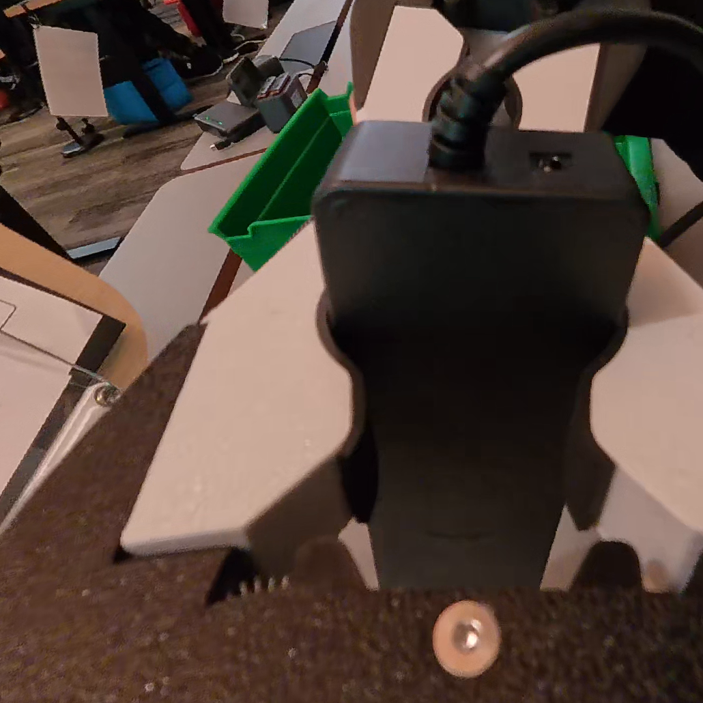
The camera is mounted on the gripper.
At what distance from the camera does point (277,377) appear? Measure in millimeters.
88
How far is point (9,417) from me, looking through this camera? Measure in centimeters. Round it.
29
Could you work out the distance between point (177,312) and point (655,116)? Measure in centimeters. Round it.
44
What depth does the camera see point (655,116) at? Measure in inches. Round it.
9
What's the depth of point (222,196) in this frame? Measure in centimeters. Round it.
67
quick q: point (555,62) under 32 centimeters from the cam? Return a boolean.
true
